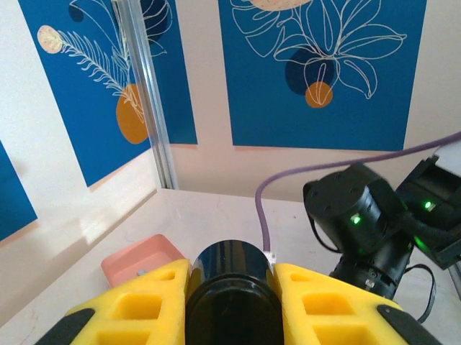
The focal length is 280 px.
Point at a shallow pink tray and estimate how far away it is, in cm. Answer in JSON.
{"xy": [154, 251], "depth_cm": 59.5}
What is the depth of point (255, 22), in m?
0.639
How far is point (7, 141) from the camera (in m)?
0.486
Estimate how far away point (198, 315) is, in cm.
7.0
